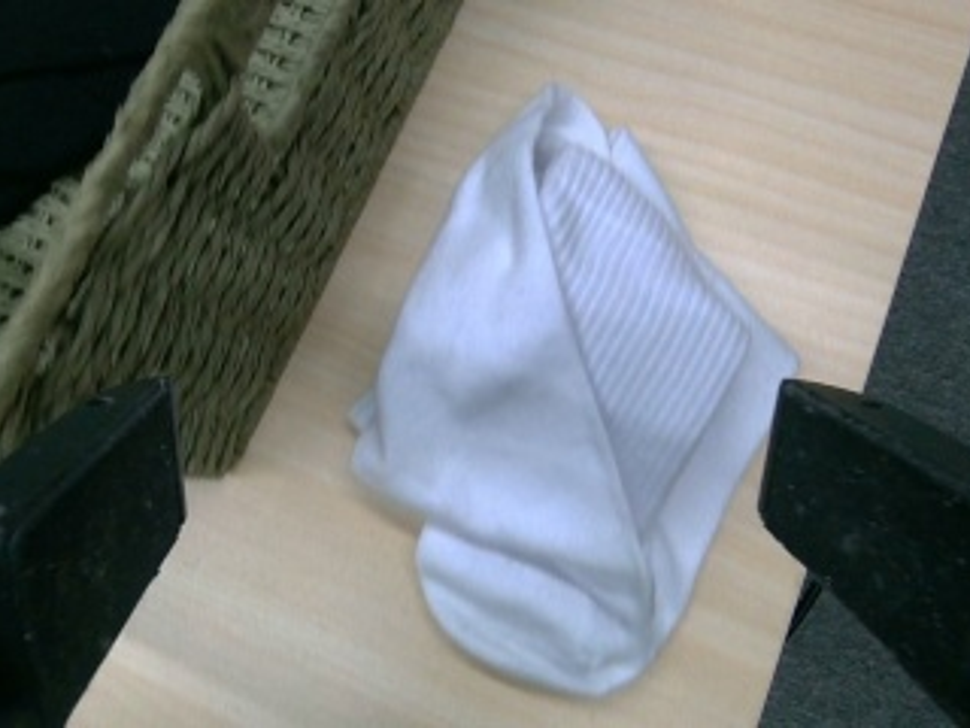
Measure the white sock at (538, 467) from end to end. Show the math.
True size ≈ 15.5 cm
Opposite edges: (456, 642), (665, 197)
Size in pixels = √((665 − 456)² + (642 − 197)²) = 492 px
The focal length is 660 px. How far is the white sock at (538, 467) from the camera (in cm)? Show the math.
Depth = focal length × true size ÷ size in pixels = 660 × 15.5 ÷ 492 = 20.8 cm
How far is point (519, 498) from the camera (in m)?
0.206
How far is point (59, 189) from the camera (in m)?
0.245
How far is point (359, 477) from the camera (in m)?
0.217
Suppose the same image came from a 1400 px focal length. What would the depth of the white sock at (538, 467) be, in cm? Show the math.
Depth = focal length × true size ÷ size in pixels = 1400 × 15.5 ÷ 492 = 44.1 cm
